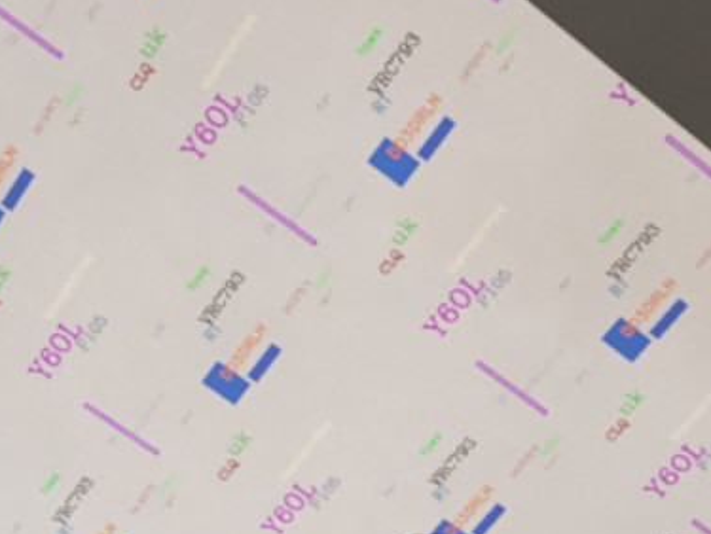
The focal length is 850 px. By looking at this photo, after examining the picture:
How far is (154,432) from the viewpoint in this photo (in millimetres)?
227

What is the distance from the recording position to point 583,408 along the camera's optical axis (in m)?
0.206

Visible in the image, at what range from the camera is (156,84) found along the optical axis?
20.2 centimetres

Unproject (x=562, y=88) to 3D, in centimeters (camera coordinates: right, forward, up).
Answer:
(4.7, 18.7, 4.1)

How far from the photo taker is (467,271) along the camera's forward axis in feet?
0.662

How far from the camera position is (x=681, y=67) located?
18.1 cm

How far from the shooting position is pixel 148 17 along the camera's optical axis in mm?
198

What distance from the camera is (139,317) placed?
0.219 m

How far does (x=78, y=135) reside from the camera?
209mm

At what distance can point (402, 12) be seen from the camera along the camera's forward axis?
0.188 metres
